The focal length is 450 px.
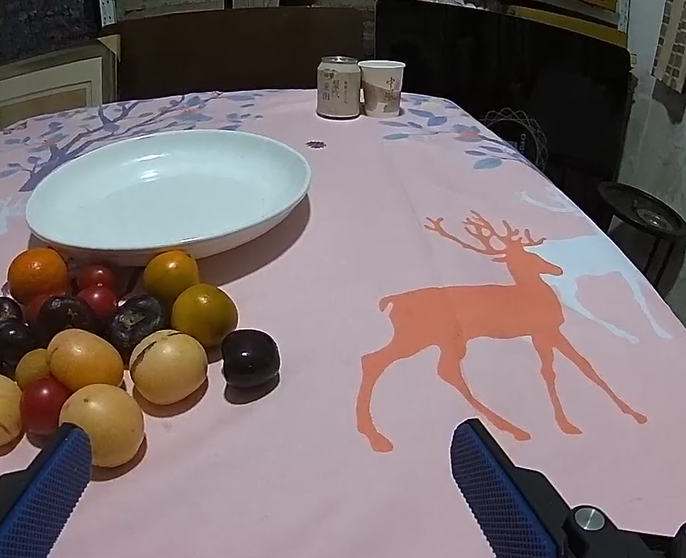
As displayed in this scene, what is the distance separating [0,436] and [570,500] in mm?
287

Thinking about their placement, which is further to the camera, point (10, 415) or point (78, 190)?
point (78, 190)

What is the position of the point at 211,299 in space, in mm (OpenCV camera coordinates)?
(-73, 11, 241)

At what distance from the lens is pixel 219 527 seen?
16.4 centimetres

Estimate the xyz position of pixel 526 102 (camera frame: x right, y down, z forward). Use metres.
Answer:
(0.652, -0.608, 1.381)

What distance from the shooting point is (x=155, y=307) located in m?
0.246

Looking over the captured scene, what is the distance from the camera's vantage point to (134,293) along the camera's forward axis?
0.945 feet

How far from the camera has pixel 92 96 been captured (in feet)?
4.174

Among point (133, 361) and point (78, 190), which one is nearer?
point (133, 361)

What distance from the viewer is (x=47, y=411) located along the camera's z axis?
0.177m

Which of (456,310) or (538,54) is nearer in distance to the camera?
(456,310)

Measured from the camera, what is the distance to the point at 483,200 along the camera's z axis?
0.433 metres

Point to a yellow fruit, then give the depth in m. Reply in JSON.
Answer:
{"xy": [102, 424], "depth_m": 0.167}

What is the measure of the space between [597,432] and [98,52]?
1634 millimetres

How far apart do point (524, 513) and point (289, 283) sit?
25.2 centimetres

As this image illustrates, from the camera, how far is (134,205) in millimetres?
381

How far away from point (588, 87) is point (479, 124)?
1.109 m

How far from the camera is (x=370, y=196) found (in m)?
0.428
